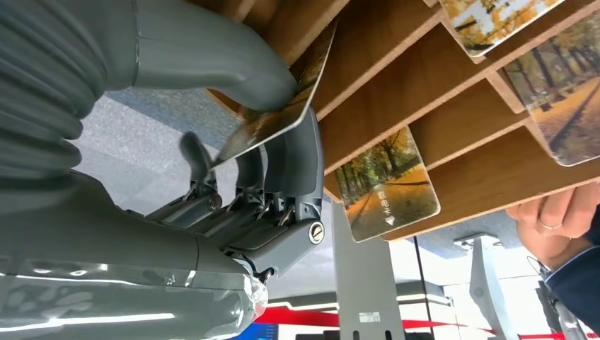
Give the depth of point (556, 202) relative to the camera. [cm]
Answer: 33.1 centimeters.
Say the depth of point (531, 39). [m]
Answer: 0.087 meters.
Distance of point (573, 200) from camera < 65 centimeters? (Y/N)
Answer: Y.
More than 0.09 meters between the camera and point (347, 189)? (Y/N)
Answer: Y.
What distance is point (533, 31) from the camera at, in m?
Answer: 0.087 meters.
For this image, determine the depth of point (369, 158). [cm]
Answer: 15.9 centimeters.
